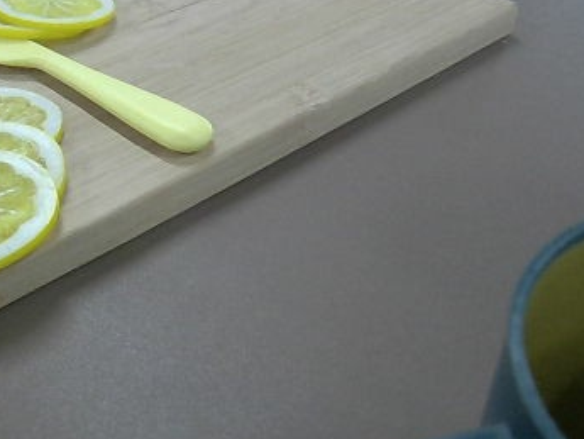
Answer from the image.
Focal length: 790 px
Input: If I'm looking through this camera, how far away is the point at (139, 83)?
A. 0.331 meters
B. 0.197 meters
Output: A
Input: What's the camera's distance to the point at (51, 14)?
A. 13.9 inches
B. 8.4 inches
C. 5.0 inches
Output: A
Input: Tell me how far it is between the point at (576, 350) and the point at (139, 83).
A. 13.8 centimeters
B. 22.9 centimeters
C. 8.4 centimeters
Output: B
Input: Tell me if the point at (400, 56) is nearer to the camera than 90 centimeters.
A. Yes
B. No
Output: A
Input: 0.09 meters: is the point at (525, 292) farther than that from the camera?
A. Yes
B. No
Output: A
